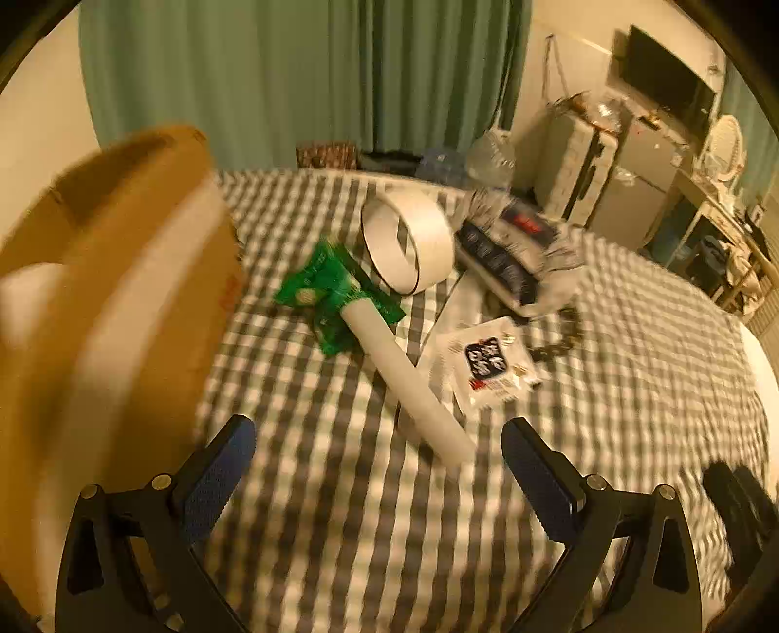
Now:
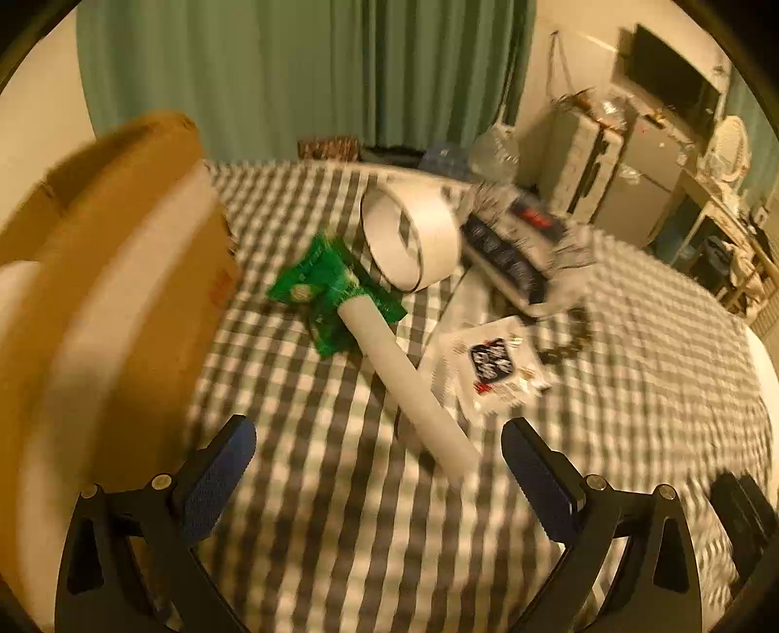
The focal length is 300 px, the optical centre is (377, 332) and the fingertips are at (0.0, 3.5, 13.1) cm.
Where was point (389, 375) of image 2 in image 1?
[390, 373]
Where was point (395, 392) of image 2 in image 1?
[395, 389]
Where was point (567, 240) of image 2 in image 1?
[557, 243]
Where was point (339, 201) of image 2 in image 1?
[339, 209]
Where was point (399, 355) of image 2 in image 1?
[399, 354]
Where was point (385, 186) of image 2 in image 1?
[384, 195]
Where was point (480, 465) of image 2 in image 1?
[476, 456]
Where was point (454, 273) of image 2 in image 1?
[450, 277]
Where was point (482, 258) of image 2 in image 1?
[476, 262]
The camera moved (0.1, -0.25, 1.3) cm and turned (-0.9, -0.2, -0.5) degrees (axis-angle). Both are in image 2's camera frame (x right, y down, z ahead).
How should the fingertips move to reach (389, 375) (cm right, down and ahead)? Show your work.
Same point in image 1: (390, 373)
Lens distortion: small
With the camera's turn undone = (390, 373) rotated by (0.9, 0.2, 0.5) degrees = (391, 368)
Disparity in y = 368 - 375 = -7 px, too small to triangulate
Depth by eye ≈ 17.1 cm
Right of the camera = (x - centre x) · depth / focal length = (389 - 377) · 17.1 / 300 = 0.7 cm
Down from the camera = (y - centre y) · depth / focal length = (375 - 332) · 17.1 / 300 = 2.5 cm
Offset = (right, down, depth) - fingertips = (0.7, 2.5, 17.1) - (0.0, 3.5, 13.1) = (0.7, -1.0, 4.0) cm
Between the fingers? no
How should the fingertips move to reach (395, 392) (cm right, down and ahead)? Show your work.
Same point in image 1: (395, 389)
Lens distortion: small
With the camera's turn undone = (395, 389) rotated by (0.9, 0.2, 0.5) degrees = (396, 384)
Disparity in y = 384 - 392 = -8 px, too small to triangulate
Depth by eye ≈ 16.8 cm
Right of the camera = (x - centre x) · depth / focal length = (395 - 377) · 16.8 / 300 = 1.0 cm
Down from the camera = (y - centre y) · depth / focal length = (392 - 332) · 16.8 / 300 = 3.4 cm
Offset = (right, down, depth) - fingertips = (1.0, 3.4, 16.8) - (0.0, 3.5, 13.1) = (1.0, -0.1, 3.7) cm
Between the fingers? no
